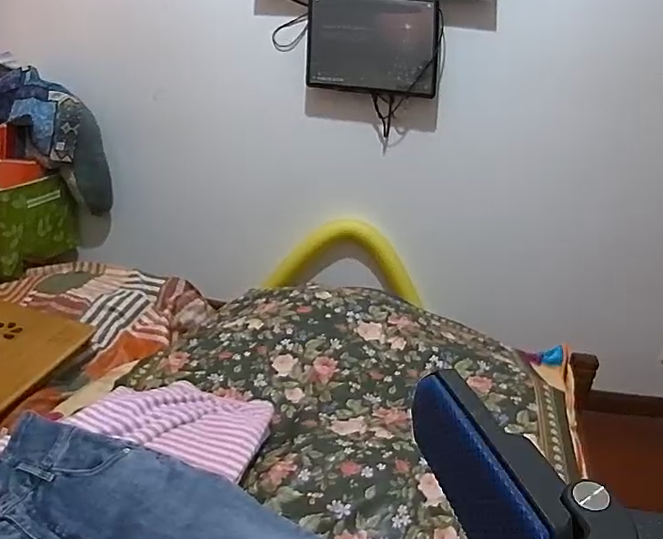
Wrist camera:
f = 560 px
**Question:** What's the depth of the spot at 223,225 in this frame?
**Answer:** 74.2 in

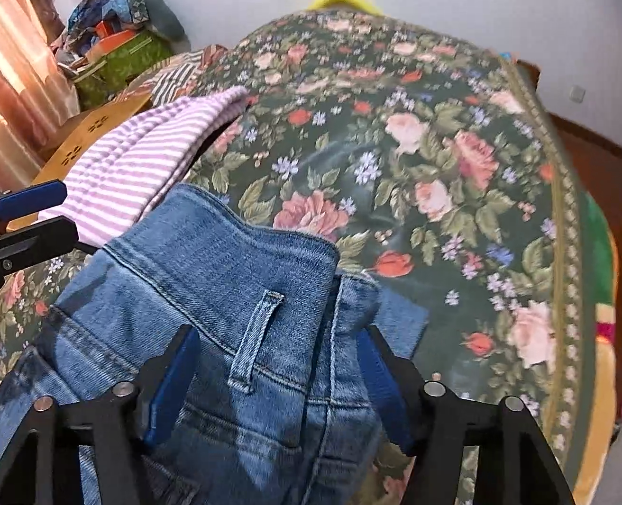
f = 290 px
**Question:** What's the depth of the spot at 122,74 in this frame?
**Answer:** 41.2 in

